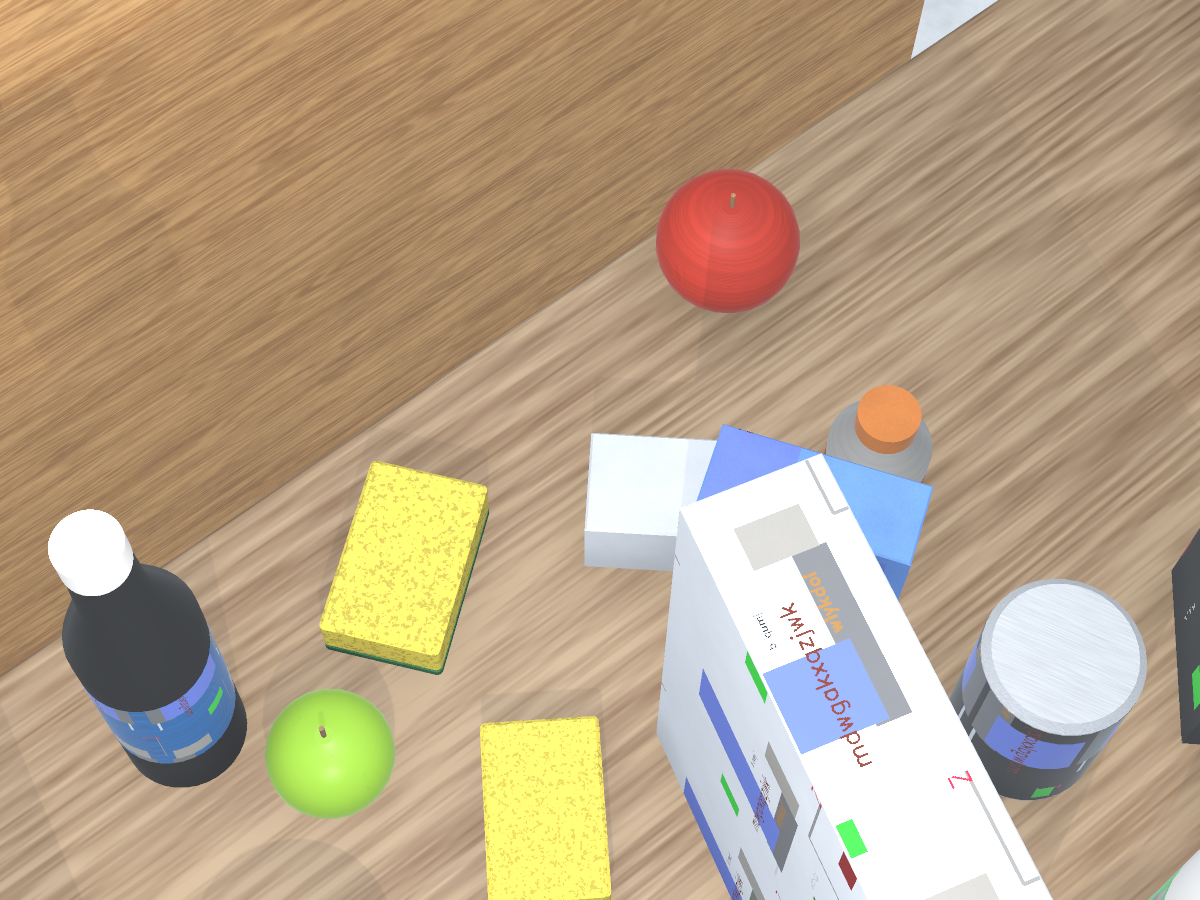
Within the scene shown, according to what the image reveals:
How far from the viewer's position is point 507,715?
104.3 centimetres

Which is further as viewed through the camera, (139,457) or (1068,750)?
(139,457)

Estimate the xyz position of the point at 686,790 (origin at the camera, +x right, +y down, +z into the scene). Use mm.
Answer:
(41, 163, 1014)

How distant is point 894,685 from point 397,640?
0.333m

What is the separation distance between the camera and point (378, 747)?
38.87 inches

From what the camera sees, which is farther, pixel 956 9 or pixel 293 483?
pixel 956 9

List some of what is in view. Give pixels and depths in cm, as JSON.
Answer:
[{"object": "bottle", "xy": [145, 655], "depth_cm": 88.7}, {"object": "block", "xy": [640, 497], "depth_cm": 104.2}]

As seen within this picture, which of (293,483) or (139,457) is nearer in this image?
(293,483)

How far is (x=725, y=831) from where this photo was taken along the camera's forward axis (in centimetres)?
95.2

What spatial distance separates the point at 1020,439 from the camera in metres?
1.110

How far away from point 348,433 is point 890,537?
106.2 centimetres

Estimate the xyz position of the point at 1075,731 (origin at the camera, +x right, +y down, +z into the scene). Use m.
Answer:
(0.208, 0.123, 0.929)

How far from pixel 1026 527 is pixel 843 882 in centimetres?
37.4

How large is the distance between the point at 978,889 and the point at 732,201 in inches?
17.78

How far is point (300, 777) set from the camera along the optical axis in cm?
97.7

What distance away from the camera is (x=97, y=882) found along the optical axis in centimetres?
100.5

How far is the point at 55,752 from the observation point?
1.033 metres

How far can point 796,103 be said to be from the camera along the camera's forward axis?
198.2 centimetres
